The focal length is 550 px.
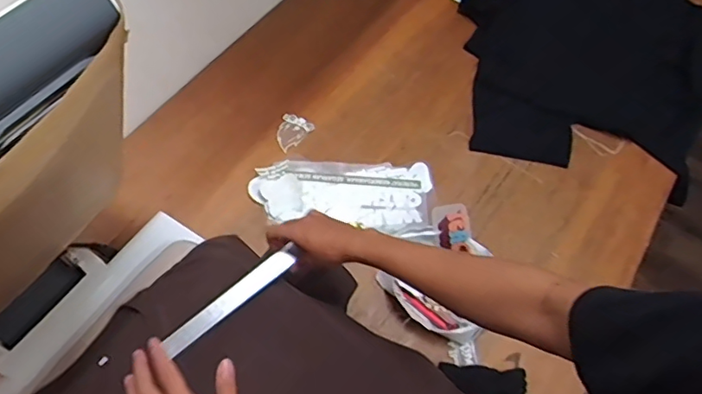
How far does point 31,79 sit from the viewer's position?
1.391 ft

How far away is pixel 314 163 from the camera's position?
1.003 m

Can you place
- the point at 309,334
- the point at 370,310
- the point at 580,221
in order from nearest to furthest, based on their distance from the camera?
the point at 309,334, the point at 370,310, the point at 580,221

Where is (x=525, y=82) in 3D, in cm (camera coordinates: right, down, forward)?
(41.4, -27.2, 131.3)

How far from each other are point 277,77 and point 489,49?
1.726 ft

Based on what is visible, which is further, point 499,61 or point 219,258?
point 499,61

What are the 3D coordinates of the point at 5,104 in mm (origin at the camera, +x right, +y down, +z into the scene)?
(-261, -70, 413)

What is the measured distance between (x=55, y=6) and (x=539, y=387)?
0.784 metres

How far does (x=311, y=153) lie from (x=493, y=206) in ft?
1.158

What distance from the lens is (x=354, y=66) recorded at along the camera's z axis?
1174 millimetres

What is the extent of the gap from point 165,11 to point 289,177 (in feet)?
1.182

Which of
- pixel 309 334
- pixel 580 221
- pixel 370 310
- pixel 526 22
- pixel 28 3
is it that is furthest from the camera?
pixel 526 22

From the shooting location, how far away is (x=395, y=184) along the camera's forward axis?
1.009 meters

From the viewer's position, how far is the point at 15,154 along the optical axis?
1.552 ft

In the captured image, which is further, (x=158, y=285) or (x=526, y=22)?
(x=526, y=22)

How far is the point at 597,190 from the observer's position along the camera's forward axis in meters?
1.065

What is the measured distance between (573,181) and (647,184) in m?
0.154

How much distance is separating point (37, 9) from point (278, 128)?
64.8cm

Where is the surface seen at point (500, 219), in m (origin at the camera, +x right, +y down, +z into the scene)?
(0.276, 0.042, 1.023)

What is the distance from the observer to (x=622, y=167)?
109.5 centimetres

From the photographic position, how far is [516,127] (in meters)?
1.139

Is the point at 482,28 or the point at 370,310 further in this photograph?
the point at 482,28

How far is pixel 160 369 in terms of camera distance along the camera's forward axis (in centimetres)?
57.1
